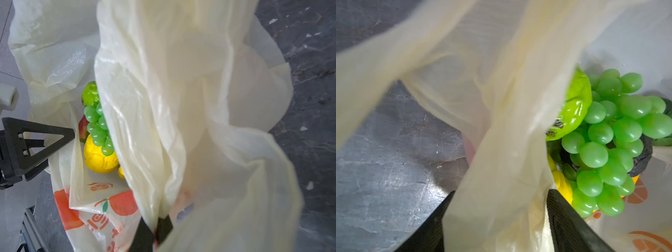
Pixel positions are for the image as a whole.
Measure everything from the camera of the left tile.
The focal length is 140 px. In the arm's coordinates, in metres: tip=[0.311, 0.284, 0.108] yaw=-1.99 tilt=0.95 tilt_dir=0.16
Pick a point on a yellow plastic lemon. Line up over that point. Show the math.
Yellow plastic lemon: at (99, 157)
Where the gripper would land: (202, 190)
Gap right in the picture ≈ -0.128 m
Gap up in the picture ≈ 0.040 m
Picture right, in the arm's axes = (cos(yaw), sin(yaw)) = (cos(-1.99), sin(-1.99)) = (-0.407, -0.913)
Picture up, in the arm's axes = (-sin(yaw), cos(yaw)) = (0.913, -0.407)
Move = gap right × picture right + gap up × picture up = -0.128 × (-0.407, -0.913) + 0.040 × (0.913, -0.407) = (0.089, 0.101) m
New position = tip + move = (0.311, 0.284) + (0.089, 0.101) = (0.400, 0.385) m
Distance to move = √(0.089² + 0.101²) = 0.135 m
Lined up already (within 0.02 m)? 0.135 ≥ 0.02, so no
